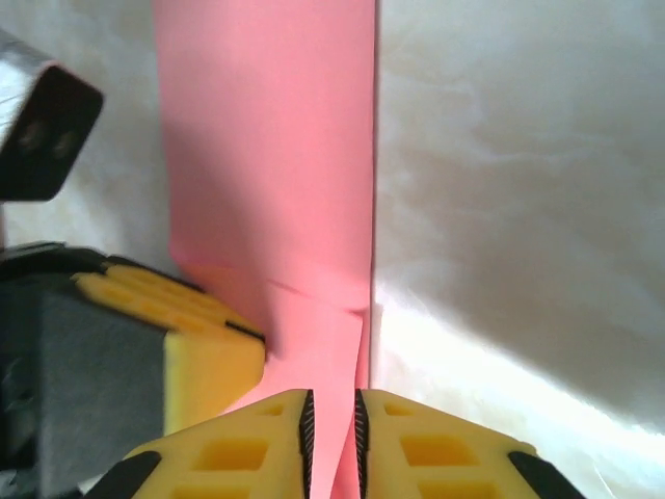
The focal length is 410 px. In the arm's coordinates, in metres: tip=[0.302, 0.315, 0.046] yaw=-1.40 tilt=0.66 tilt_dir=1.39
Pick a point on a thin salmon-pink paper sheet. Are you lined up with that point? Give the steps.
Thin salmon-pink paper sheet: at (266, 82)
Where the gripper would land if lowered vertically: (406, 349)
Offset right in the image ≈ -0.051 m
Offset up in the image ≈ 0.079 m
Image right, in the arm's axes = (cos(yaw), sin(yaw)) = (cos(-1.40), sin(-1.40)) = (0.170, -0.985)
Image up, in the arm's axes = (-sin(yaw), cos(yaw)) = (0.985, 0.170)
Move = offset right × image right + offset up × image up = -0.051 × (0.170, -0.985) + 0.079 × (0.985, 0.170) = (0.069, 0.064) m
Target = tip + move = (0.302, 0.315) + (0.069, 0.064) = (0.371, 0.379) m
Distance to move = √(0.069² + 0.064²) = 0.094 m
Lined up (within 0.02 m)? 0.094 ≥ 0.02, so no
